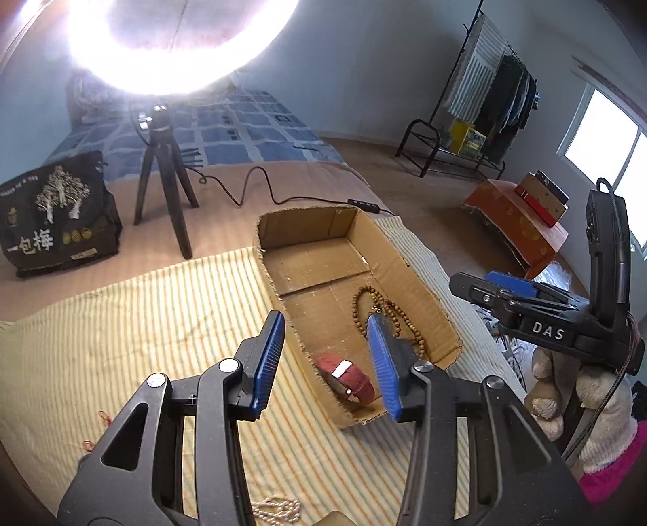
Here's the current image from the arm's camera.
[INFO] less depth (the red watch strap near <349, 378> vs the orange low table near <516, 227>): the red watch strap
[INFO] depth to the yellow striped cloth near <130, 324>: 21.6 cm
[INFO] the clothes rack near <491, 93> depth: 142.1 cm
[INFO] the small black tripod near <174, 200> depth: 27.6 cm
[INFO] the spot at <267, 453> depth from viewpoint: 17.7 cm
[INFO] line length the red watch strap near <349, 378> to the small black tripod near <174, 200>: 29.1 cm
